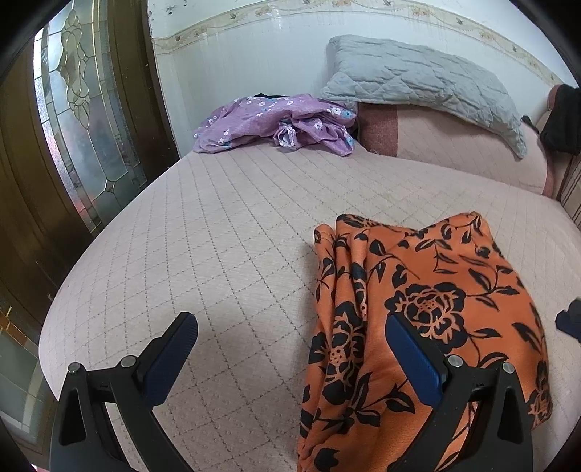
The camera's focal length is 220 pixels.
The 3D distance between the surface at (117, 296) and the surface at (386, 392) comes to 31 cm.
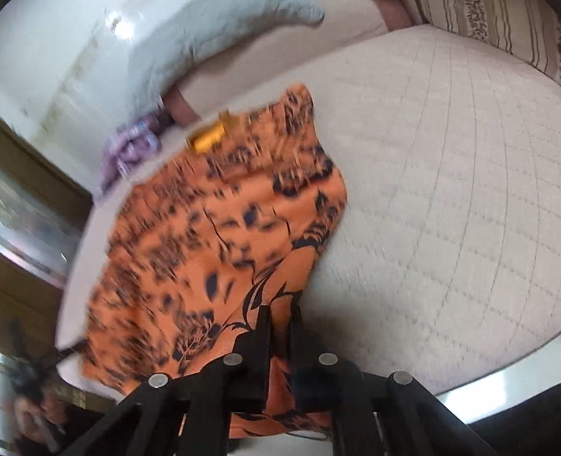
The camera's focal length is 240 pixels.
The 3D distance between the surface at (415, 70) and the surface at (248, 247) comes to 36 cm.
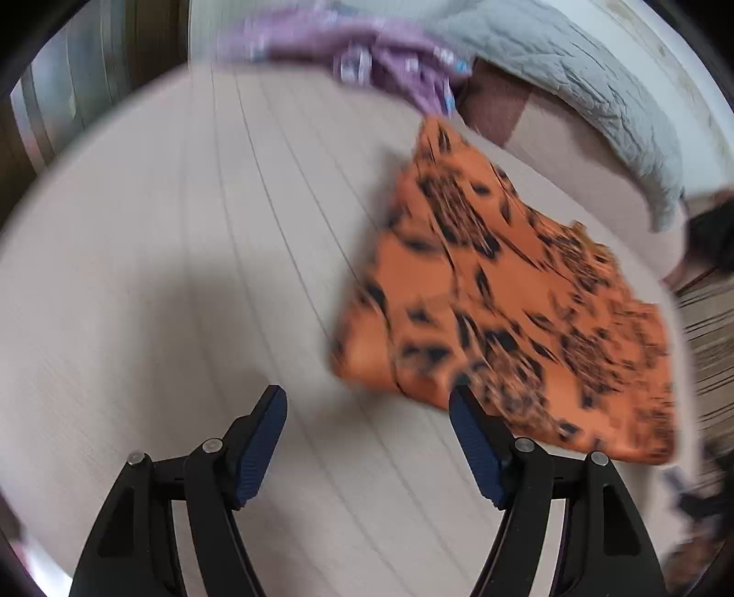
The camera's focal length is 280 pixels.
The 3D distance between the surface at (350, 467) and the surface at (352, 417) comes to 3 cm.
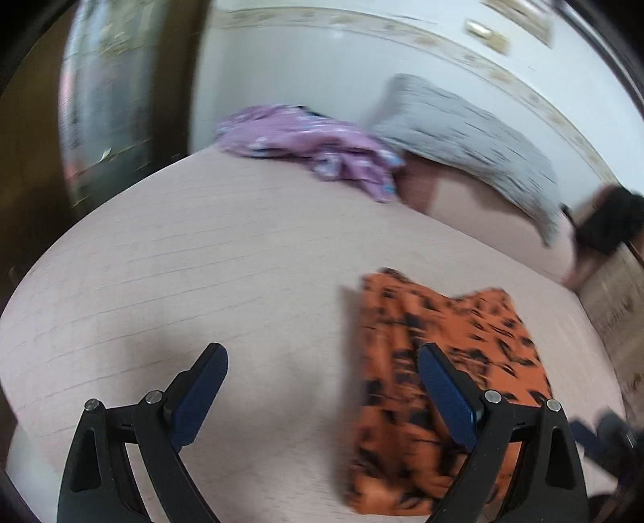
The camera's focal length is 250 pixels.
The 3D distance between the surface at (298, 390) and the surface at (465, 256) comes to 44 cm.
